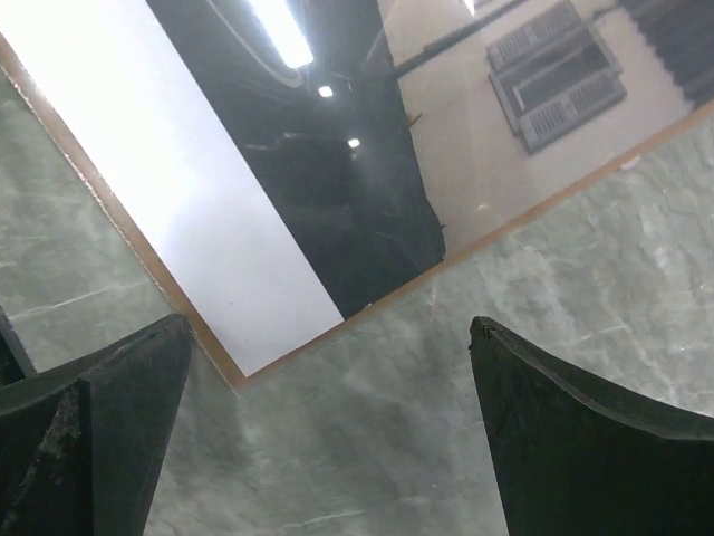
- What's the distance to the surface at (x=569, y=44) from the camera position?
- 5.7in
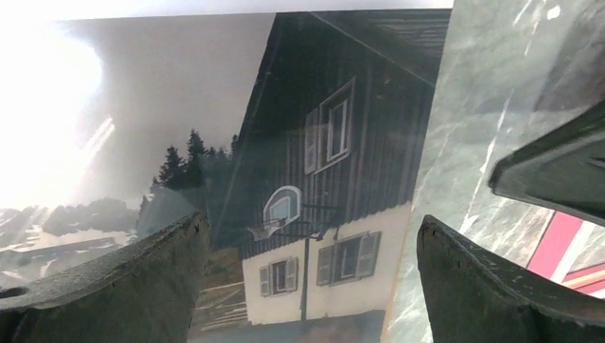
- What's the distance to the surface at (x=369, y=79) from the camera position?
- 6.5in
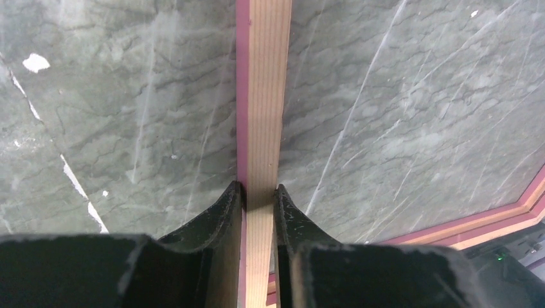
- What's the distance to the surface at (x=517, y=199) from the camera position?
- 12.0in
